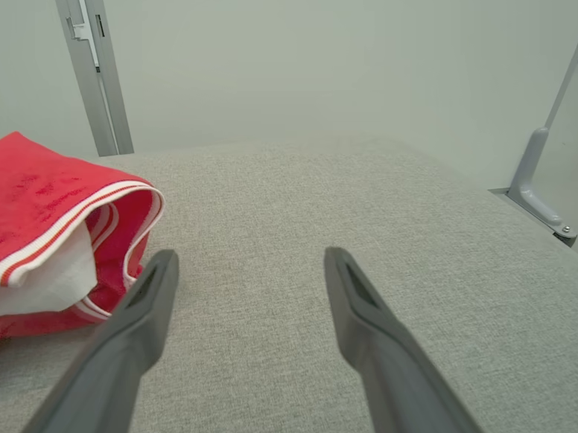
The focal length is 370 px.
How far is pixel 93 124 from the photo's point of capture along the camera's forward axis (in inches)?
25.19

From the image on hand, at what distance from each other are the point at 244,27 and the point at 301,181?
403 millimetres

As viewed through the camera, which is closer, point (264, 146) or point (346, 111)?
point (264, 146)

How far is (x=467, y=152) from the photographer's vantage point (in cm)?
97.0

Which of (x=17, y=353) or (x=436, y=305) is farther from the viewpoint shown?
(x=436, y=305)

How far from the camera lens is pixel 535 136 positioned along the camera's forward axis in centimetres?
100.8

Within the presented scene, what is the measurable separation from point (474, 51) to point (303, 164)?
606 millimetres

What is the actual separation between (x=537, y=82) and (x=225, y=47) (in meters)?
0.725

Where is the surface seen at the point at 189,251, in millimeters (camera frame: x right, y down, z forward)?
(-76, 26, 271)

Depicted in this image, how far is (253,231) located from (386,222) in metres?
0.116

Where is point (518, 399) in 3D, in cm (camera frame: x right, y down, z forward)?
(12.3, 10.0, 20.9)

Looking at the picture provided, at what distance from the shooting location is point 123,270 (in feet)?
0.679

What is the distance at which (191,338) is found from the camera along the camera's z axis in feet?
0.691

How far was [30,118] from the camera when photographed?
596mm

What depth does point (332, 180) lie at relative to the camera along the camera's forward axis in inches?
15.14

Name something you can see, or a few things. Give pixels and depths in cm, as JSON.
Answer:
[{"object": "sleeve cuff", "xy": [59, 239], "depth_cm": 15.4}]

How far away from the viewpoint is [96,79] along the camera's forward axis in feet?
1.985

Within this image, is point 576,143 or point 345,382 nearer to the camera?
point 345,382
